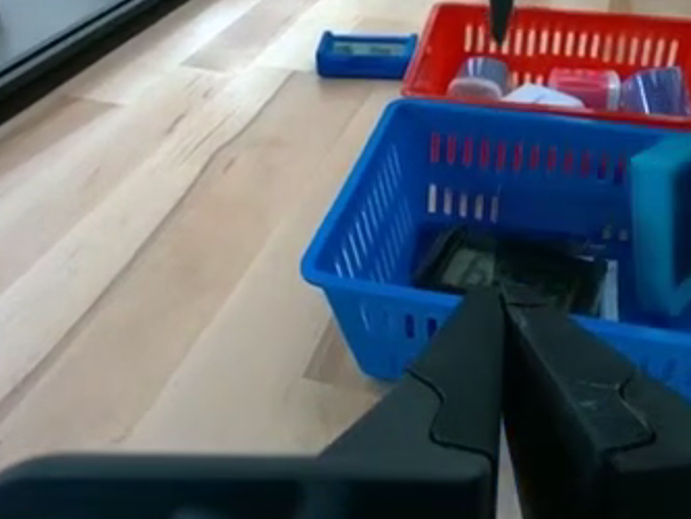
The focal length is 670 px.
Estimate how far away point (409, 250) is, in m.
0.28
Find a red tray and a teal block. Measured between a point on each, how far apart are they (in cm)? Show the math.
Red tray: pixel (600, 32), depth ≈ 36.6 cm
Teal block: pixel (671, 229), depth ≈ 24.5 cm
Gap across the image ≈ 10.1 cm
Depth gap = 36.6 − 24.5 = 12.1 cm
Total distance = √(gap across the image² + depth gap²) = √(10.1² + 12.1²) = 15.8 cm
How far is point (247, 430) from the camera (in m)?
0.22
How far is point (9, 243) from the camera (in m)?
0.29
